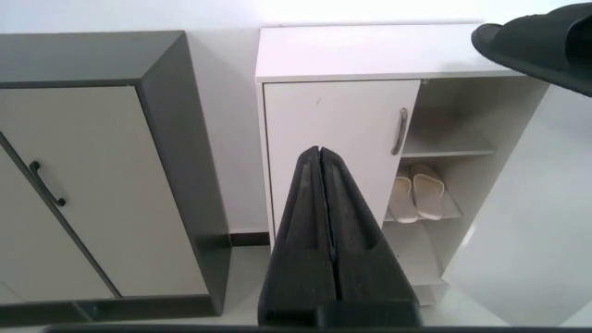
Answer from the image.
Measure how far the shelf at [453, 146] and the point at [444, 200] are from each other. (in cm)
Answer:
19.8 cm.
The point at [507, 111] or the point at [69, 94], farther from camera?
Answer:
The point at [507, 111].
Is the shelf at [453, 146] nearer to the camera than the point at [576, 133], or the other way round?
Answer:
The point at [576, 133].
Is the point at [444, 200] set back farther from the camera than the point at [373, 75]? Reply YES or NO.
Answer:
YES.
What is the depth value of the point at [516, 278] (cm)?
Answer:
68.7 cm.
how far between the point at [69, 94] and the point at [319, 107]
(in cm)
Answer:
38.1 cm.
